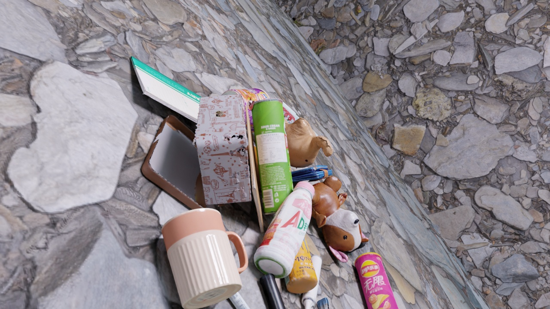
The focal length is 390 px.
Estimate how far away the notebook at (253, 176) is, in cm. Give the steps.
Edges: (245, 107), (261, 232)
Real span: about 24.8 cm
Span in pixels = sqrt((261 - 245)^2 + (232 - 107)^2) = 126 px
Distance from the camera = focal length * real span / span in pixels = 390 * 24.8 / 126 = 76.8 cm
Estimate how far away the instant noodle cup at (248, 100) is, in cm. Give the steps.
Edges: (222, 93), (253, 129)
Real span: about 11.3 cm
Span in pixels = sqrt((253 - 222)^2 + (129 - 93)^2) = 48 px
Distance from the camera = focal length * real span / span in pixels = 390 * 11.3 / 48 = 91.8 cm
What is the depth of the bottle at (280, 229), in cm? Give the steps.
Edges: (310, 183), (265, 274)
Real span: about 18.7 cm
Span in pixels = sqrt((310 - 265)^2 + (274 - 183)^2) = 102 px
Distance from the camera = focal length * real span / span in pixels = 390 * 18.7 / 102 = 71.5 cm
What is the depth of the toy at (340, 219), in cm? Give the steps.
Edges: (318, 182), (352, 251)
Real span: about 19.0 cm
Span in pixels = sqrt((352 - 318)^2 + (251 - 182)^2) = 77 px
Distance from the camera = focal length * real span / span in pixels = 390 * 19.0 / 77 = 96.2 cm
